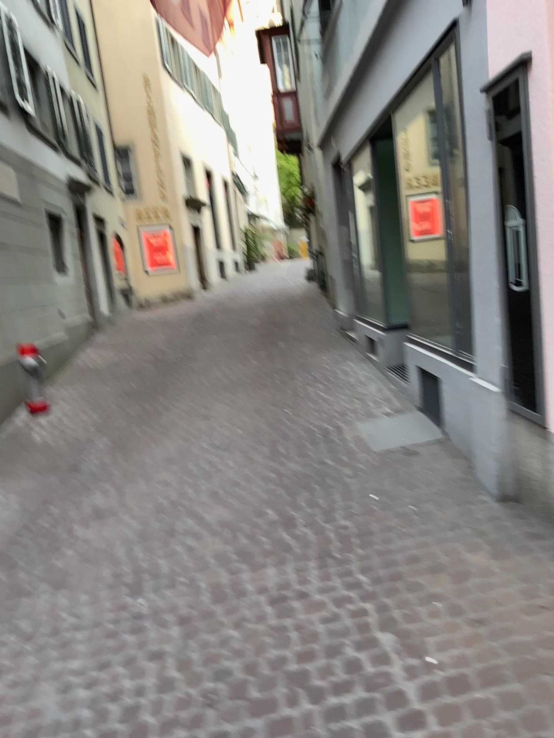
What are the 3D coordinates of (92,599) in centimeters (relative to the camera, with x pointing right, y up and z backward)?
(-92, -116, -305)

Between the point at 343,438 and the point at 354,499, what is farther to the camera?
the point at 343,438

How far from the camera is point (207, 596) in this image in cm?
285

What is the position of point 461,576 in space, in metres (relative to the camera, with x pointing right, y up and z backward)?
(0.78, -0.89, -2.60)

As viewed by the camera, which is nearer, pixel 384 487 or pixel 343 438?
pixel 384 487

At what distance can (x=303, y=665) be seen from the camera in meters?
2.26

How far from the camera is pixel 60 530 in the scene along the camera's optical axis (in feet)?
12.8

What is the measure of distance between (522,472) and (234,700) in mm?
1734

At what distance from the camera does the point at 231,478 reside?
4.19 meters

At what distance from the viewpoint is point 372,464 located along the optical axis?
4.00 metres

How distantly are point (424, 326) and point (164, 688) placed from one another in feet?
11.3

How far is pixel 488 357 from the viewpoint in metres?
3.12

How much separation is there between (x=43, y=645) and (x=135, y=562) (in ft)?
2.16

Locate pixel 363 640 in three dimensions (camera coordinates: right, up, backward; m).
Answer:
(0.33, -1.04, -2.33)

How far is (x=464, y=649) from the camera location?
218 centimetres

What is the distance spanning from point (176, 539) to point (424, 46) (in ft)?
10.8

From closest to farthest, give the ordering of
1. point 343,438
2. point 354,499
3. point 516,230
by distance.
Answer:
point 516,230, point 354,499, point 343,438

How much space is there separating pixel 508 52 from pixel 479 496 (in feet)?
7.04

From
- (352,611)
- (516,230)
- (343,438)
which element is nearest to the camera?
(352,611)

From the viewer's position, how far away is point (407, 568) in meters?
2.75

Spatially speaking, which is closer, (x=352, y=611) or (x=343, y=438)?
(x=352, y=611)

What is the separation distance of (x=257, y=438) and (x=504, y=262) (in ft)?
8.55

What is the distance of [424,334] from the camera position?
4934 millimetres
